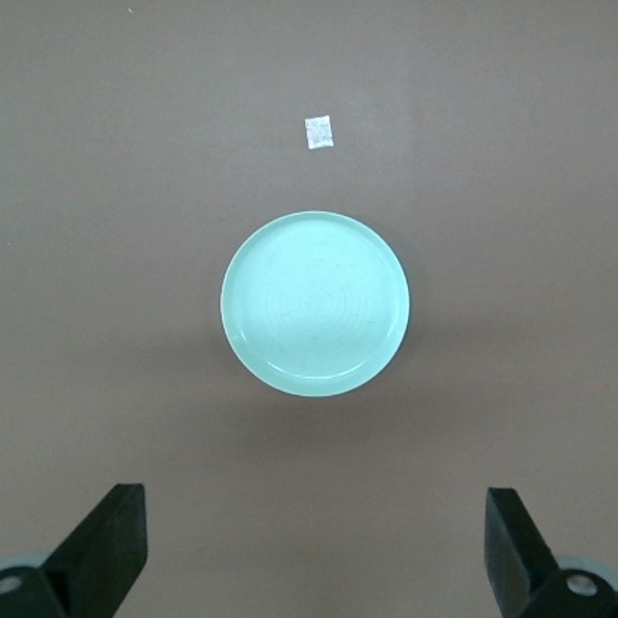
[INFO] remaining fingertip advance to the green plate located at (x=317, y=303): 422 mm
[INFO] wrist-cam gripper alignment to the green plate located at (x=317, y=303): Left: 27 mm, up: 4 mm
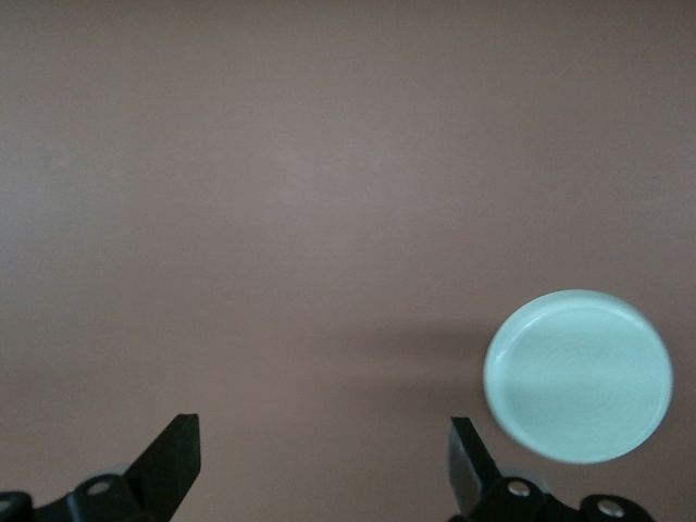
[INFO] remaining fingertip advance to the pale green plate located at (x=576, y=375): 247 mm
